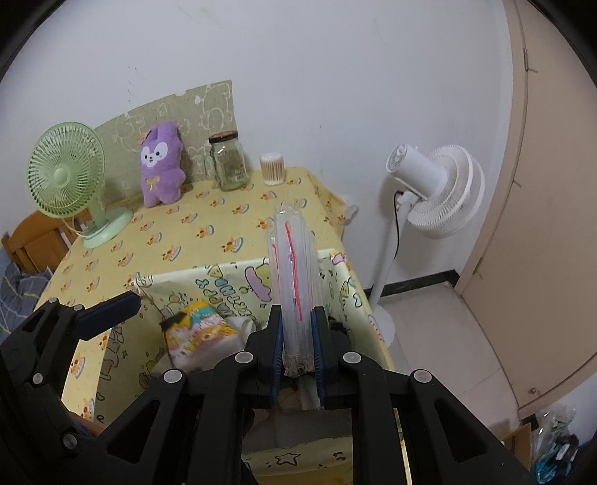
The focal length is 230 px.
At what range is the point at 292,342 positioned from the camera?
120 millimetres

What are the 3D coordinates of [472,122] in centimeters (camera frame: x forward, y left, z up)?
(55.1, -64.6, 49.2)

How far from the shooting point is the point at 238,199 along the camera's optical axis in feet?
1.634

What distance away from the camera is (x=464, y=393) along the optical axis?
2.236ft

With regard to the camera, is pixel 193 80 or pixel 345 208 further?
pixel 345 208

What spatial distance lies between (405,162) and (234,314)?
1.671 feet

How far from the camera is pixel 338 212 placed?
723 millimetres

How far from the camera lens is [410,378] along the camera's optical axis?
0.212 feet

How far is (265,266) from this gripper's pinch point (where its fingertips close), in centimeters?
6.9

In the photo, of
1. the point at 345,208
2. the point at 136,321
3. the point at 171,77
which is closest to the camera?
the point at 136,321

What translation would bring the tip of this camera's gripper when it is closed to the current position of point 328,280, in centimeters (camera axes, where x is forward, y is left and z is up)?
(7.2, -2.7, 1.5)

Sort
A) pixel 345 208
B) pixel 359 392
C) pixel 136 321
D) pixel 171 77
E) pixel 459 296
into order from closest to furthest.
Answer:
pixel 359 392, pixel 136 321, pixel 171 77, pixel 345 208, pixel 459 296

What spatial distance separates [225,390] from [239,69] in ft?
2.136

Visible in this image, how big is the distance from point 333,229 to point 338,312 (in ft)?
0.777

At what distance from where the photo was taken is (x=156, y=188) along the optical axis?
19.31 inches

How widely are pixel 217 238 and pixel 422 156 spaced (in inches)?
20.62

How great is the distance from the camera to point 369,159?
2.129 ft

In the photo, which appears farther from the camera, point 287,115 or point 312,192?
point 287,115

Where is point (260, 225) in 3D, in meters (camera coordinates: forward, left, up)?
(0.405, 0.064, 0.053)

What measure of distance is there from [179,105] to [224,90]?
0.426ft

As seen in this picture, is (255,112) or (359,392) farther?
(255,112)

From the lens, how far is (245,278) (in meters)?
0.190

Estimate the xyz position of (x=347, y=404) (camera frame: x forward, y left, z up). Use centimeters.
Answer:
(6.7, -1.8, -5.2)

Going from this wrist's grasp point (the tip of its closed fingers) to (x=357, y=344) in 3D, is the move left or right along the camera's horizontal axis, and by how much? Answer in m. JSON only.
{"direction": "right", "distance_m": 0.039}

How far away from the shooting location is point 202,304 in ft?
0.609

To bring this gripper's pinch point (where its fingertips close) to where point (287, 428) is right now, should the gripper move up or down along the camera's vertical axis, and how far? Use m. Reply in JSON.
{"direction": "down", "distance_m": 0.108}

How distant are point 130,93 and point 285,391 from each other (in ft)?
2.489
